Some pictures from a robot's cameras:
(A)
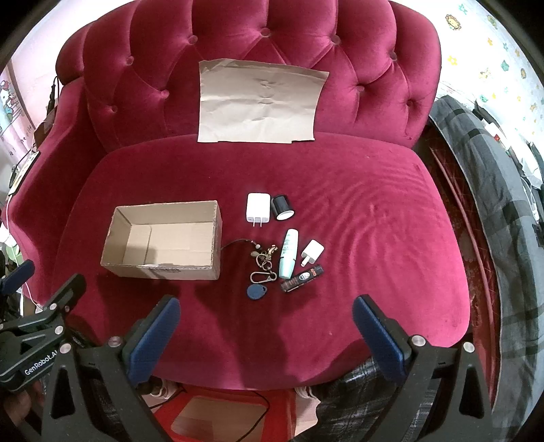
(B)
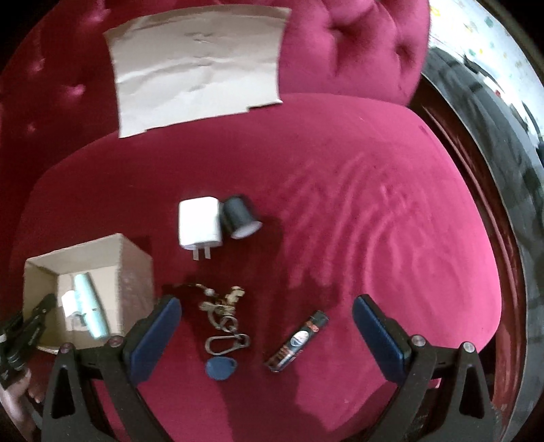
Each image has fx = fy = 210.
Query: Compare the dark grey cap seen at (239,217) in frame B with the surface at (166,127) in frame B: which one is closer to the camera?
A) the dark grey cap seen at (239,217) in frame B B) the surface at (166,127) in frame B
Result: A)
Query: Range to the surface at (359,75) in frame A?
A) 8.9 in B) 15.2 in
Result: B)
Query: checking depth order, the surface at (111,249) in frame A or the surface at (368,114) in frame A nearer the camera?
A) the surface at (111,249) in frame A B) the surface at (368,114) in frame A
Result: A)
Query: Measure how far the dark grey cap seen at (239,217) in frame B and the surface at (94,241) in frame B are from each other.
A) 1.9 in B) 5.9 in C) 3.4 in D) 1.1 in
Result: B)
